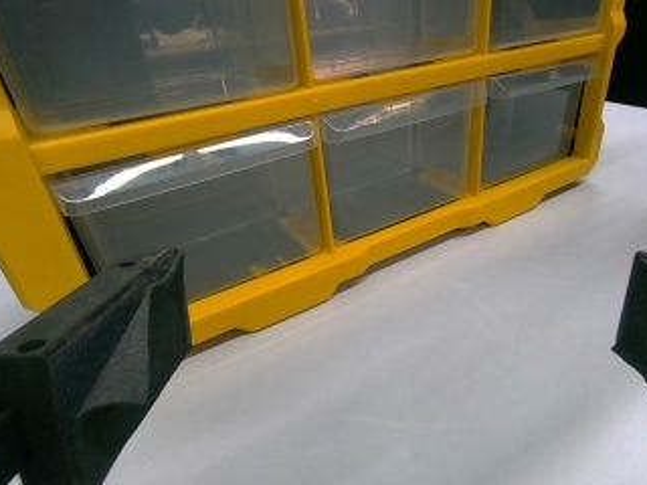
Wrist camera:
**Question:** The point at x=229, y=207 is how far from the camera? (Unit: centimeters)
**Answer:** 22.5 centimetres

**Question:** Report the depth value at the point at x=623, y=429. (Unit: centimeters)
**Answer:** 16.7 centimetres

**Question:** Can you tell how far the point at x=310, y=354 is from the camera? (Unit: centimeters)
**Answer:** 22.9 centimetres

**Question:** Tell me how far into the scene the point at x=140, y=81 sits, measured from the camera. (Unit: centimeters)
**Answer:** 18.4 centimetres

